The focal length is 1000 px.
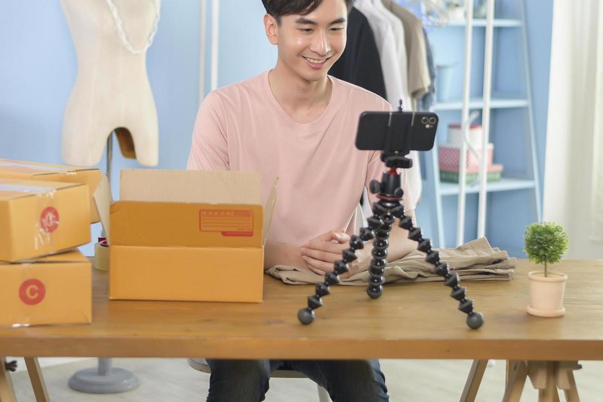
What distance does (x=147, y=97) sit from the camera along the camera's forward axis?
3.28 metres

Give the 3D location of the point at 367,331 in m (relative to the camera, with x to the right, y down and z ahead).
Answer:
(0.10, 0.21, 1.57)

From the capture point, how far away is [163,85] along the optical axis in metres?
3.83

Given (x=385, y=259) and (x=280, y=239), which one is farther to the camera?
(x=280, y=239)

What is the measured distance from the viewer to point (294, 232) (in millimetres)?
2180

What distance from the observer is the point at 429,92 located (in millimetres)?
3941

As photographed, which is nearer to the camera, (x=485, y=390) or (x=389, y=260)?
(x=389, y=260)

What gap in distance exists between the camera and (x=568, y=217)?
4653 millimetres

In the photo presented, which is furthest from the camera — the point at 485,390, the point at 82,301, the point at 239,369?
the point at 485,390

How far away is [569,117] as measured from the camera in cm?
461

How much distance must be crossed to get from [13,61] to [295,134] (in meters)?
1.69

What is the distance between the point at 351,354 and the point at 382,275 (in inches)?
10.0

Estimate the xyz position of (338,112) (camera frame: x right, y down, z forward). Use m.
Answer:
(0.08, -0.20, 2.20)

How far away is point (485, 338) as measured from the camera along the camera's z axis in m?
1.56

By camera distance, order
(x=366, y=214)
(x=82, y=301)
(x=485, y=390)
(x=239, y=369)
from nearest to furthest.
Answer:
(x=82, y=301)
(x=239, y=369)
(x=485, y=390)
(x=366, y=214)

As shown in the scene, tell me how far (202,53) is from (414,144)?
2.08 metres

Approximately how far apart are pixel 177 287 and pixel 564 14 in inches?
131

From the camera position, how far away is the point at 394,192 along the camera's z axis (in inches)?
65.8

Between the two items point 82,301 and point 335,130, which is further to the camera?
point 335,130

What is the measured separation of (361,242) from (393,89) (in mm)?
2102

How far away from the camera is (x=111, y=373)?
3.49m

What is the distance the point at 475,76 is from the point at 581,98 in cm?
55

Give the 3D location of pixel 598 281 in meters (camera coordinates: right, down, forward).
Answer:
(0.58, 0.16, 1.96)
